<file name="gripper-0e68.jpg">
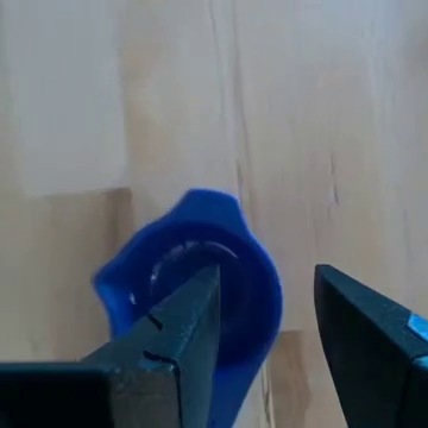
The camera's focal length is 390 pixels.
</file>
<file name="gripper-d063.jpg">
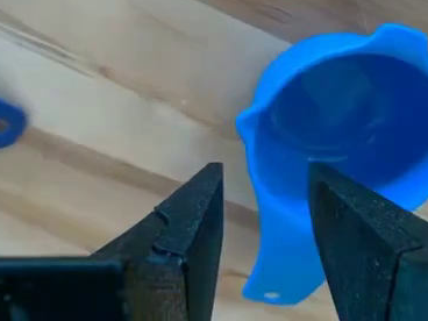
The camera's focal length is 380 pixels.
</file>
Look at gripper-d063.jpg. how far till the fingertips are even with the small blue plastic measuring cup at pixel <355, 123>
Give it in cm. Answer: Around 6.5 cm.
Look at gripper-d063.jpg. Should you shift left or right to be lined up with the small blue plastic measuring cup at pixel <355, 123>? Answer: Right.
